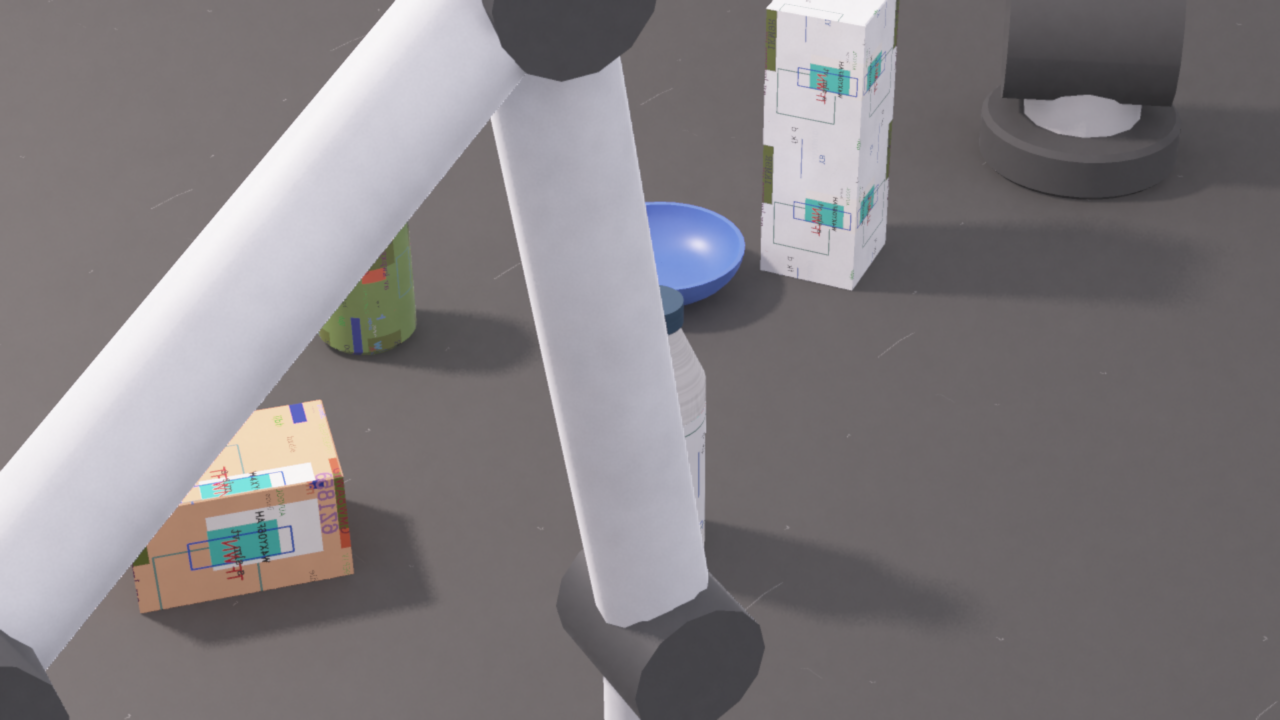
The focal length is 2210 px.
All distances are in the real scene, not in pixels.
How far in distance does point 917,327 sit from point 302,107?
0.525 m

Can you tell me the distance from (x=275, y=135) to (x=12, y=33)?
0.292 meters

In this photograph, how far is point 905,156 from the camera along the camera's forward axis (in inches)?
61.95

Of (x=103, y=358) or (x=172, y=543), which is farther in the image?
(x=172, y=543)

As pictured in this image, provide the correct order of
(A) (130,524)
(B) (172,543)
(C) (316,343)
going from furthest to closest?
(C) (316,343)
(B) (172,543)
(A) (130,524)

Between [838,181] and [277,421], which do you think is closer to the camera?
[277,421]

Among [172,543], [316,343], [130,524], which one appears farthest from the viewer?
[316,343]

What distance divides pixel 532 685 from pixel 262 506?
0.171 m

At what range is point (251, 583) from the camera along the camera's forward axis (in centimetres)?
117.9

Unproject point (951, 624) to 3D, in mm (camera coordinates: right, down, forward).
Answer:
(163, 138, 1156)

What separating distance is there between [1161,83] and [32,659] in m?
1.054

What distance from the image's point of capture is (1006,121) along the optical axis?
5.057 feet

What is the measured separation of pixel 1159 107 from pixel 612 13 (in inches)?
37.47

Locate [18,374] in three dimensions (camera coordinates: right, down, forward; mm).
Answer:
(-382, 9, 1358)

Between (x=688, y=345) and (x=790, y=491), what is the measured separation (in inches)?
5.87

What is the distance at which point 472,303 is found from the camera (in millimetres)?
1419

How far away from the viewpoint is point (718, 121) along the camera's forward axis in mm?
1620

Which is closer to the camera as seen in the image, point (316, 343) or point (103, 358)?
point (103, 358)

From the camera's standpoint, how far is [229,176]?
1560mm

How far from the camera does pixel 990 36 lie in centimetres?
173.2

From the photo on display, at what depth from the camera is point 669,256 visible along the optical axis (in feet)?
4.778

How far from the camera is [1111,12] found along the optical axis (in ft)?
4.808

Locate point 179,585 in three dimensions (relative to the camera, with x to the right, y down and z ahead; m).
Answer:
(-0.243, 0.119, 1.166)
